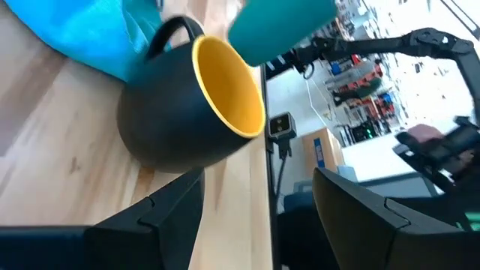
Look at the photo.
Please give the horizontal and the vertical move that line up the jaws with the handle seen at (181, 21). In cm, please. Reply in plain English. Move the gripper 6.5 cm to the left and 7.9 cm up.
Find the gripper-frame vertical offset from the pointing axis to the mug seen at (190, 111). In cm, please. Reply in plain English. Offset is 1.5 cm up.
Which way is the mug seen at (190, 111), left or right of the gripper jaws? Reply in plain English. Left.
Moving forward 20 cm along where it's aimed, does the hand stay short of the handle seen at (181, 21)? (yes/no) no
